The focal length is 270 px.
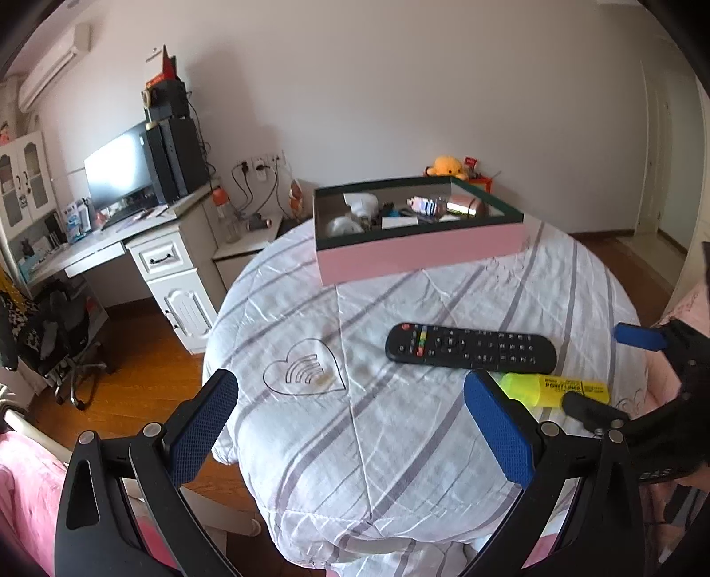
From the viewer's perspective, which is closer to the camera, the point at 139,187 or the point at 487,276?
the point at 487,276

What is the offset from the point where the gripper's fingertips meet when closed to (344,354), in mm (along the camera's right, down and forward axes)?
(-3, 17, 95)

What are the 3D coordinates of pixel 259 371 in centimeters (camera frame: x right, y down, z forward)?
(-7.6, 6.8, 21.9)

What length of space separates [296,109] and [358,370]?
1320 mm

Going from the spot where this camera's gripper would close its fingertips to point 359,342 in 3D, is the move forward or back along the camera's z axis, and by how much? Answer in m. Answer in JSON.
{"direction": "forward", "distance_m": 0.104}

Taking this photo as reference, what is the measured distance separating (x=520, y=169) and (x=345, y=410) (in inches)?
70.75

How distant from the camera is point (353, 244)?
0.964 ft

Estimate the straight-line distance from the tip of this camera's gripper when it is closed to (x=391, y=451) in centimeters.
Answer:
7.5

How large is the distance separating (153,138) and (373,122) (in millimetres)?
1031

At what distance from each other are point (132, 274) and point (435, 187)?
1.958 m

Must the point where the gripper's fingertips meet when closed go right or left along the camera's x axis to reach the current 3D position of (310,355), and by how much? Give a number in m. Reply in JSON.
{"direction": "left", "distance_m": 0.032}

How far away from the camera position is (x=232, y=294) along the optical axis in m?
0.329

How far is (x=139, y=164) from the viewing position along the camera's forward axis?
968 millimetres

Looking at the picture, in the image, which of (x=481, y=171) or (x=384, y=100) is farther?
(x=481, y=171)

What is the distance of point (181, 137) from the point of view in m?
0.881

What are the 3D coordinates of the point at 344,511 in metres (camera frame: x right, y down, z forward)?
(-0.002, 0.135, 0.129)

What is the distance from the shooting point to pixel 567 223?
1.578 m

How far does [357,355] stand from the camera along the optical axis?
22.3cm

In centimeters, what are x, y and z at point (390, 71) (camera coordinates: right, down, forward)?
(20.8, -109.2, 101.6)

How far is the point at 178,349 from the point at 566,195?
2.737m

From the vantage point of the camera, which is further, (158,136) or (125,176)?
(125,176)

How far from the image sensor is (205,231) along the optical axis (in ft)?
3.438

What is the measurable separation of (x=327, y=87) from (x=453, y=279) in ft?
4.090

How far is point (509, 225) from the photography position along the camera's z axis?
0.300 meters

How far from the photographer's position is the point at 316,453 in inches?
6.18

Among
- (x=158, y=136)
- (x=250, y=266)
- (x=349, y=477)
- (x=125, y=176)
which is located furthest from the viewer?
(x=125, y=176)

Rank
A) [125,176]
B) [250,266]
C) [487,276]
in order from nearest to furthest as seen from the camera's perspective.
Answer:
[487,276], [250,266], [125,176]
